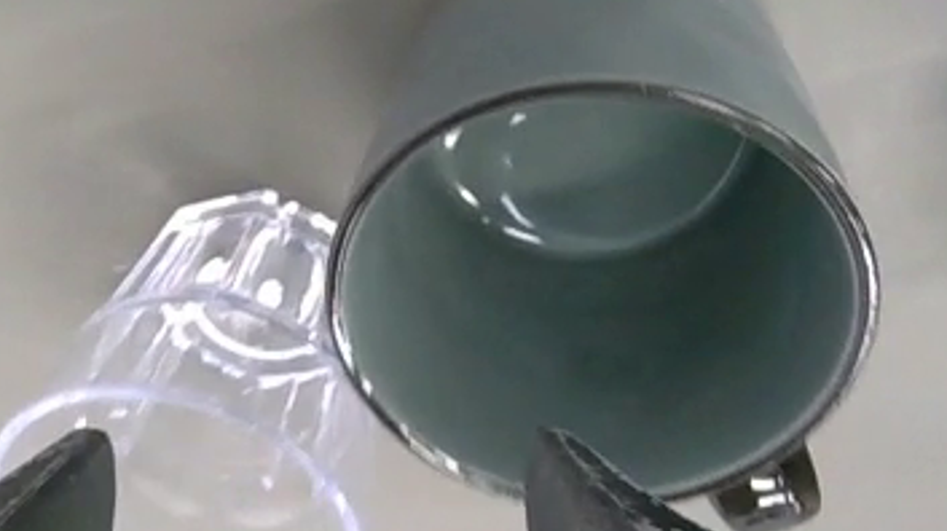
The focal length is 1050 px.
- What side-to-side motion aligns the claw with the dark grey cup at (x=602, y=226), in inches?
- 2.6 inches right
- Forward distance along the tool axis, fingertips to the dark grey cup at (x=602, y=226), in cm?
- 9.5 centimeters
